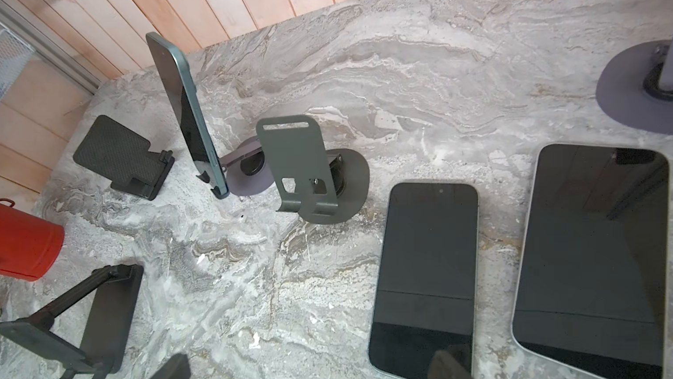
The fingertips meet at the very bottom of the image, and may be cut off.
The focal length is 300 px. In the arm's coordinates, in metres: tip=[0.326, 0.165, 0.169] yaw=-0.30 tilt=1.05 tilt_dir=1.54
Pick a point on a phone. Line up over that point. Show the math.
Phone: pixel (185, 109)
Where the gripper would land: (393, 375)
Offset right in the picture ≈ -0.136 m
Offset up in the picture ≈ 0.201 m
Picture right, in the arm's axes = (cos(yaw), sin(yaw)) = (cos(-0.30), sin(-0.30)) = (0.955, -0.296)
Picture up, in the arm's axes = (-sin(yaw), cos(yaw)) = (0.296, 0.955)
Move = offset right × picture right + offset up × picture up = -0.136 × (0.955, -0.296) + 0.201 × (0.296, 0.955) = (-0.070, 0.232) m
Target = tip + move = (0.326, 0.165) + (-0.070, 0.232) = (0.256, 0.397) m
Distance to move = √((-0.070)² + 0.232²) = 0.242 m
Already lined up (within 0.02 m)? 0.242 ≥ 0.02, so no
